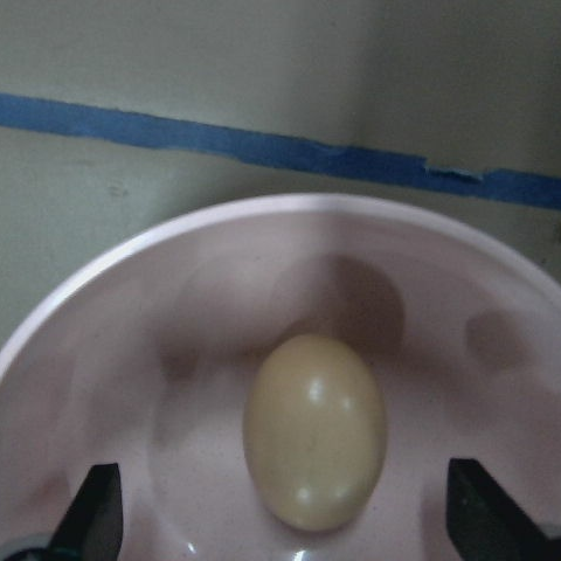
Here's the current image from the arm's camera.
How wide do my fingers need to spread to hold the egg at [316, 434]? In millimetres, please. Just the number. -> 40
